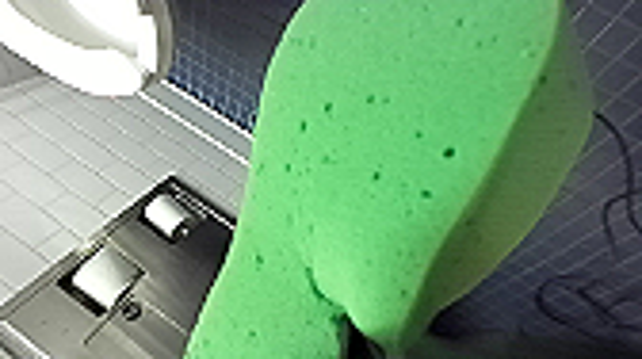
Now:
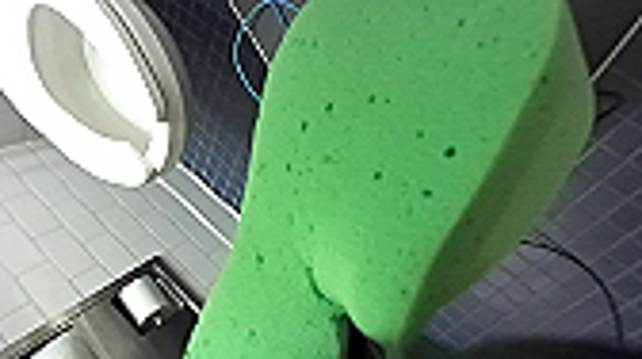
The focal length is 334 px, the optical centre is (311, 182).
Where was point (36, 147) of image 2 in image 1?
[27, 88]
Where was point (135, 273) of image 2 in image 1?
[154, 192]
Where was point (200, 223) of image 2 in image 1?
[207, 142]
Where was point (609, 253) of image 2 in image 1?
[623, 96]
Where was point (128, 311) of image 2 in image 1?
[154, 225]
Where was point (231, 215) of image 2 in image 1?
[236, 131]
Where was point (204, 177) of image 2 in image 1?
[202, 96]
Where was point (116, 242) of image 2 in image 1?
[129, 168]
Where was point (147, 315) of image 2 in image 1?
[173, 227]
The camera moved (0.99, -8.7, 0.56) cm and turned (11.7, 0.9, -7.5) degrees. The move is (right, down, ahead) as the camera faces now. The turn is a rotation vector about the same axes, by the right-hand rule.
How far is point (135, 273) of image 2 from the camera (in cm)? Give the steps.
Match in image 1: (154, 192)
Lens distortion: small
Without the rotation = (154, 192) rotated by (-11.7, -0.9, 7.5) degrees = (140, 240)
Disparity in y = 240 - 273 = -33 px
Pixels from centre = 240 - 182 = 58 px
Depth = (focal length * move down - pixels from centre * move ahead) / disparity = (334 * (-8.7) - 58 * 0.56) / (-33) = (-2905.8 - 32.48) / (-33) = -2938.28 / (-33) = 89.0 cm
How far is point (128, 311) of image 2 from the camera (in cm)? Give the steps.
Match in image 1: (154, 225)
Lens distortion: small
Without the rotation = (154, 225) rotated by (-11.7, -0.9, 7.5) degrees = (132, 275)
Disparity in y = 275 - 311 = -36 px
Pixels from centre = 275 - 182 = 93 px
Depth = (focal length * move down - pixels from centre * move ahead) / disparity = (334 * (-8.7) - 93 * 0.56) / (-36) = (-2905.8 - 52.08) / (-36) = -2957.88 / (-36) = 82.2 cm
